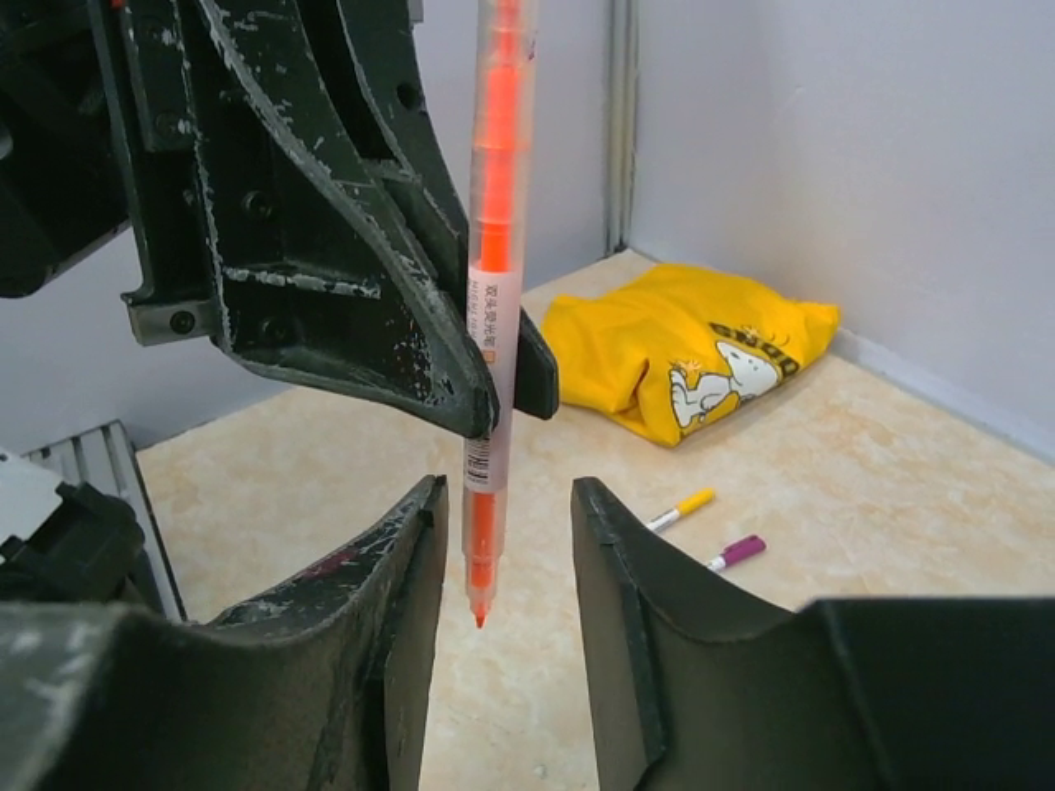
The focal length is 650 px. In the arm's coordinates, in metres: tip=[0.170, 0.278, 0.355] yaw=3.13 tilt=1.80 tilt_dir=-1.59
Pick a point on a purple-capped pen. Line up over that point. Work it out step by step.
Purple-capped pen: at (752, 544)
Going straight down, the gripper lands at: (511, 488)
Gap right in the picture ≈ 0.179 m
Gap up in the picture ≈ 0.247 m, after correcting for the viewing angle (in raw pixels, the point is below the landing spot)
Picture right, in the arm's axes = (cos(yaw), sin(yaw)) = (cos(3.13), sin(3.13)) = (-1.000, 0.012)
Picture up, in the arm's axes = (-sin(yaw), cos(yaw)) = (-0.012, -1.000)
Move = gap right × picture right + gap up × picture up = 0.179 × (-1.000, 0.012) + 0.247 × (-0.012, -1.000) = (-0.182, -0.245) m
Goal = tip + move = (0.170, 0.278) + (-0.182, -0.245) = (-0.012, 0.033) m
Length of the move = √((-0.182)² + (-0.245)²) = 0.305 m
Lined up to begin with (within 0.02 m)? 0.305 ≥ 0.02, so no
